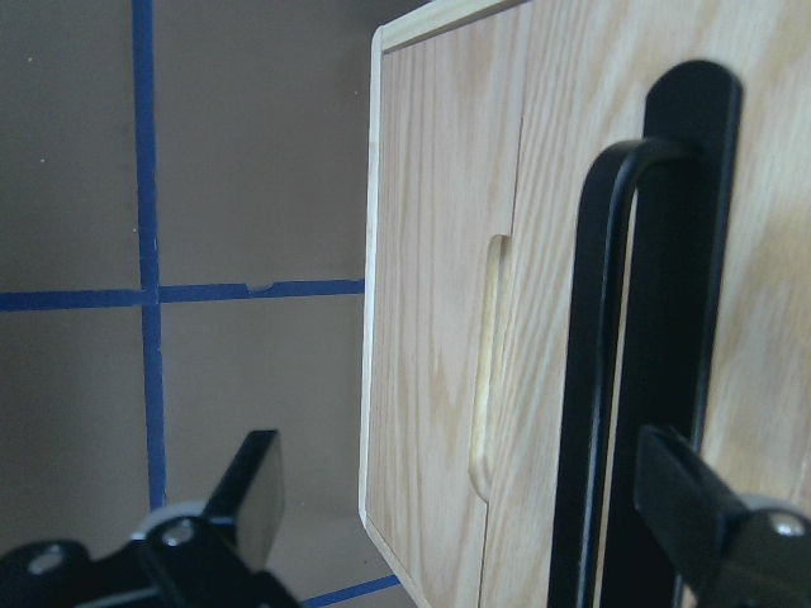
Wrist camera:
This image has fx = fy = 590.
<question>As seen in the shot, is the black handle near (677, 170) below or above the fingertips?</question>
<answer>above</answer>
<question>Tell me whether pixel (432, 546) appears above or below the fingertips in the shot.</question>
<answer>below</answer>
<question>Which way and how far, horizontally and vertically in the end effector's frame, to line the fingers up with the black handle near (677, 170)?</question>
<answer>6.0 cm to the right; 7.3 cm up</answer>
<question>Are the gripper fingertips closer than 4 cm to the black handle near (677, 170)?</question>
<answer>no</answer>
